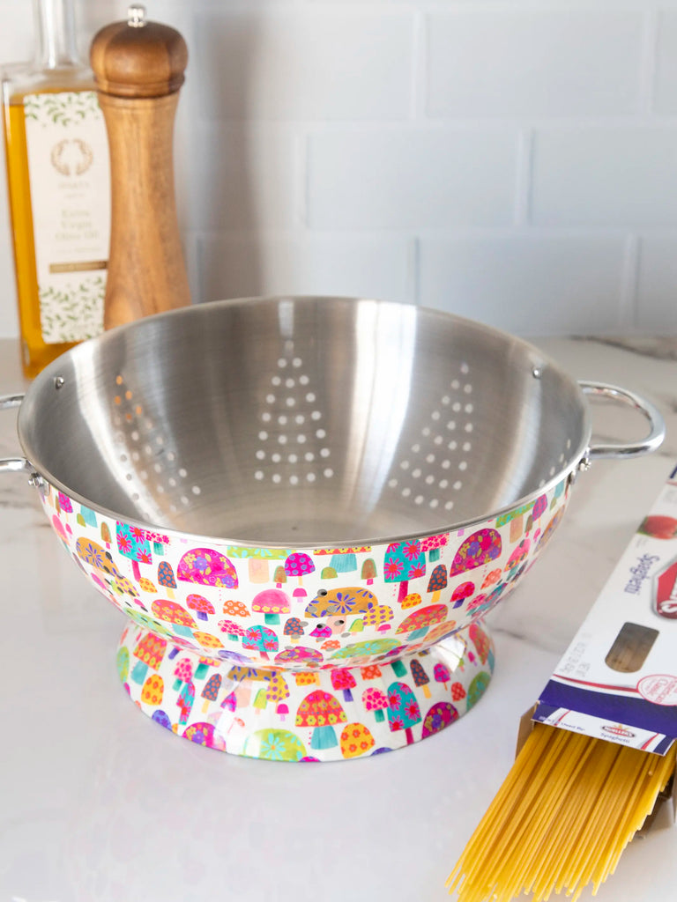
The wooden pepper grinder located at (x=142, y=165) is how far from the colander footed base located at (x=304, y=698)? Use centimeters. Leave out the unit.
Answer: 36.4
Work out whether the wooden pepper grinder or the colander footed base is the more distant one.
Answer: wooden pepper grinder
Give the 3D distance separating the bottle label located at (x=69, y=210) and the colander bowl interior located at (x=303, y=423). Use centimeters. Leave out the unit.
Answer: 21.3
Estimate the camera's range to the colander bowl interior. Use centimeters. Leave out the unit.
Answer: 94.1
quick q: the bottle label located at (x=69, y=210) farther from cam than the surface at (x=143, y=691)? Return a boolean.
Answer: True
